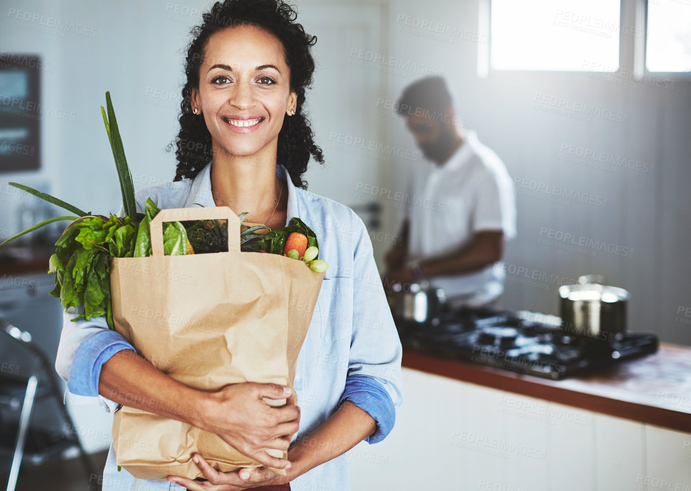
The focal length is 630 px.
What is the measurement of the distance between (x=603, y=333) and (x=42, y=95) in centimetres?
374

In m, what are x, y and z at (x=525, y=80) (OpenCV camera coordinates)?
(1.09, -1.00, 3.81)

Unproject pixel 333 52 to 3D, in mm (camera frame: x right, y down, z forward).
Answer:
(-74, -1228, 4023)

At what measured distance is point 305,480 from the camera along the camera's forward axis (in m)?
1.15

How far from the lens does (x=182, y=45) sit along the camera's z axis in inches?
169

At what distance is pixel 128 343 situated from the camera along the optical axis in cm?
94

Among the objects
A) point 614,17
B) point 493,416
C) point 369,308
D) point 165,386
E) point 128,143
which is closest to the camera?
point 165,386

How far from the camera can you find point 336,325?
46.3 inches

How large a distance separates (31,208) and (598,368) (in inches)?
141

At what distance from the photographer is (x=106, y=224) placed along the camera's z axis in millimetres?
932

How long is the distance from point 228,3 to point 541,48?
298cm

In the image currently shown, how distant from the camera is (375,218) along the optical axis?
4.27 meters

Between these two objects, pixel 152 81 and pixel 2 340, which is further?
pixel 152 81

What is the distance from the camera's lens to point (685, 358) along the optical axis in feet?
6.91

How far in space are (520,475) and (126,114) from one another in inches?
137

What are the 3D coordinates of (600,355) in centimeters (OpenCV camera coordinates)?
(82, 35, 203)

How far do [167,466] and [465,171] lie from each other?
2644 millimetres

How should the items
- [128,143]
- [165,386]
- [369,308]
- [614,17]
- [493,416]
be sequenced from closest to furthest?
[165,386]
[369,308]
[493,416]
[614,17]
[128,143]

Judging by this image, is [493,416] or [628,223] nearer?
[493,416]

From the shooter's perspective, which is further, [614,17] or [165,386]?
[614,17]

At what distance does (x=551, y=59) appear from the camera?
3.71m

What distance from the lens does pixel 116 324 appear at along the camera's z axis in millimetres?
945

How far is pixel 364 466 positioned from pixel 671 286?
2187mm
